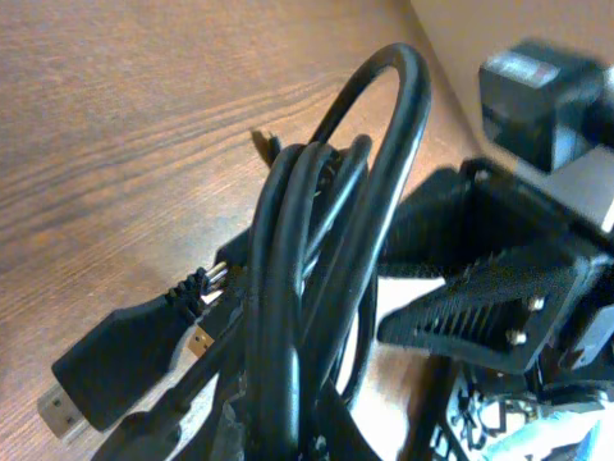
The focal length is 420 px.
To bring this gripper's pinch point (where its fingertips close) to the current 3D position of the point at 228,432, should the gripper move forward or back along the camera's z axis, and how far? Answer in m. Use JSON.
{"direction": "back", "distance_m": 0.034}

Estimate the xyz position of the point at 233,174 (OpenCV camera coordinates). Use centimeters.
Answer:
(-5.8, -4.4, 32.5)

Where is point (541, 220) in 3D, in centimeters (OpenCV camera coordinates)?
(10.3, -0.4, 18.6)

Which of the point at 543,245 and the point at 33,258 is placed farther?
the point at 33,258

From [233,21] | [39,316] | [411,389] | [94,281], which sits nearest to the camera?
[39,316]

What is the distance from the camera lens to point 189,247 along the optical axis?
275mm

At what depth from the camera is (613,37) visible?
69.4 centimetres

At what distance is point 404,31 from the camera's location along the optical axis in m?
0.742

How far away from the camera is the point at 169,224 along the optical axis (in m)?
0.268

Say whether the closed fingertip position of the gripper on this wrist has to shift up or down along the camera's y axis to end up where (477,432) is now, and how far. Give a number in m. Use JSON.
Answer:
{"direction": "down", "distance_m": 0.176}

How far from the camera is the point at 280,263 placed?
0.271 feet

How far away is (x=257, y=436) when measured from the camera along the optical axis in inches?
2.49

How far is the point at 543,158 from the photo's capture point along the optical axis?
0.173 metres

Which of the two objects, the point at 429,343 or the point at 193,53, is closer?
the point at 429,343

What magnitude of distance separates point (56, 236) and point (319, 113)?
302 millimetres

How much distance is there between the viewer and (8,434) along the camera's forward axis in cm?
17.5

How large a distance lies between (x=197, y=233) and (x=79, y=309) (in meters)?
0.092

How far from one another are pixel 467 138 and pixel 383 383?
1.996ft

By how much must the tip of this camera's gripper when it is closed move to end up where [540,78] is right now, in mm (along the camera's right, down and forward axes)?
(92, -90, 62)

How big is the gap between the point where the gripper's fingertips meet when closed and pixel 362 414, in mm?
297

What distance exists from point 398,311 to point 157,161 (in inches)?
7.45

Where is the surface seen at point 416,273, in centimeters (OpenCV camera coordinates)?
(5.9, 2.3, 22.9)

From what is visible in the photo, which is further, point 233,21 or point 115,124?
point 233,21

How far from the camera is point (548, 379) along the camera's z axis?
0.399 metres

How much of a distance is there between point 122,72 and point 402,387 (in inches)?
14.54

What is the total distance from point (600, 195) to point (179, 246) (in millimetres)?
227

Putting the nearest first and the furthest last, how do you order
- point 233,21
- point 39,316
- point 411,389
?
1. point 39,316
2. point 233,21
3. point 411,389
